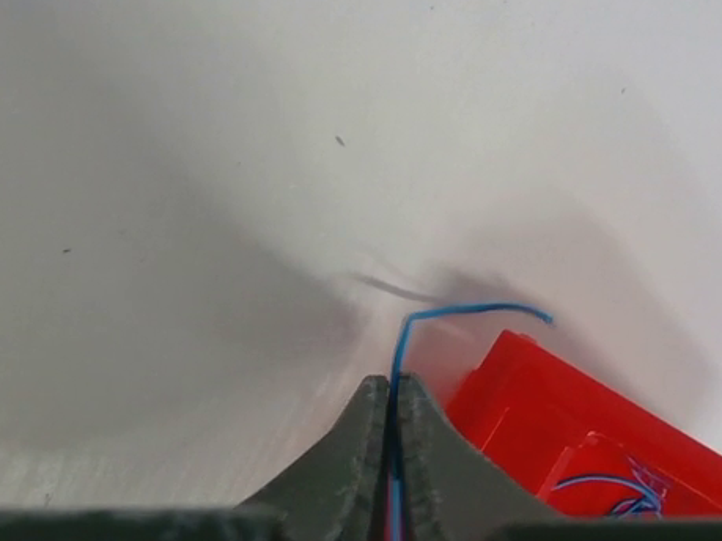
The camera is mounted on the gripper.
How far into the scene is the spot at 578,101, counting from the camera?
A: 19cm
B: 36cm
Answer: A: 19cm
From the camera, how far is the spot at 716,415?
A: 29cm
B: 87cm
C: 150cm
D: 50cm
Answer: A: 29cm
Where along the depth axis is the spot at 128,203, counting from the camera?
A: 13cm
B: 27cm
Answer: A: 13cm
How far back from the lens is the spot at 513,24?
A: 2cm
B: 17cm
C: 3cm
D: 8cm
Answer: B: 17cm
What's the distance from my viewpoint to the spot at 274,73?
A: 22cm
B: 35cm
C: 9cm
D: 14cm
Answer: D: 14cm
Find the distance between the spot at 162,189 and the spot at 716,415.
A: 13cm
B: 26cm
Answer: B: 26cm
